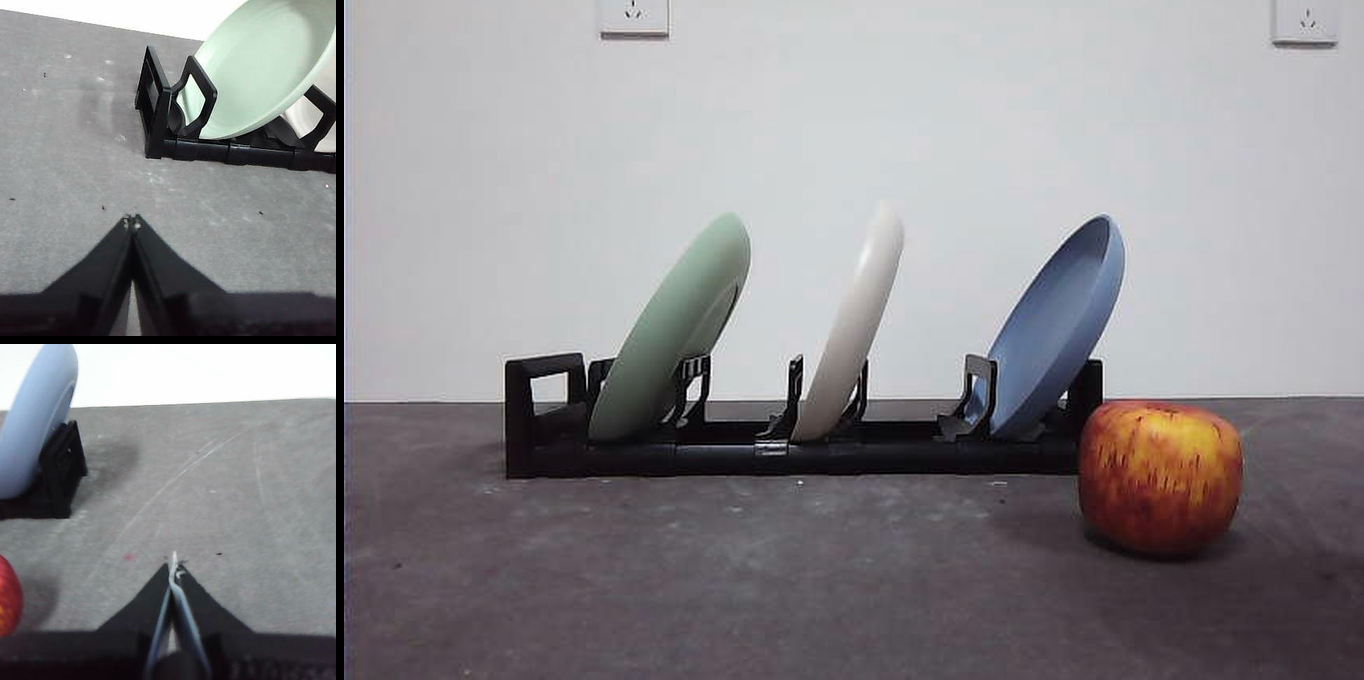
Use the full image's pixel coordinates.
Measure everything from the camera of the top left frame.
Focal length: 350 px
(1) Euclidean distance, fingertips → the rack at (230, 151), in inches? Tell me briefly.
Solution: The rack at (230, 151) sits 10.6 in from the gripper's fingertips.
